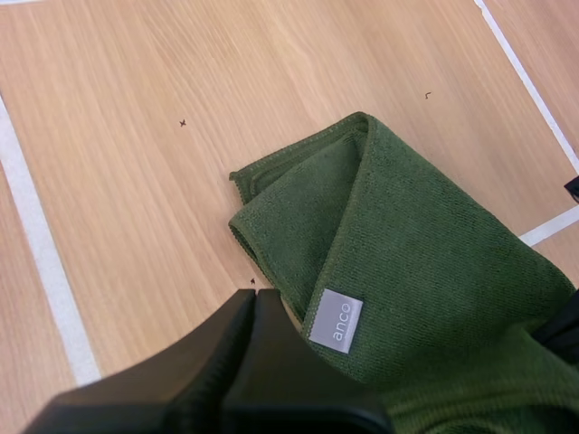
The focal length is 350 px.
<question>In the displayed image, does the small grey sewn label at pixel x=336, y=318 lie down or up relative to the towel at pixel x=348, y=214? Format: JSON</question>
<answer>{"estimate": "down"}</answer>
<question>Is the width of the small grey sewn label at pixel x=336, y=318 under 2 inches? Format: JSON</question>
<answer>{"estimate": true}</answer>
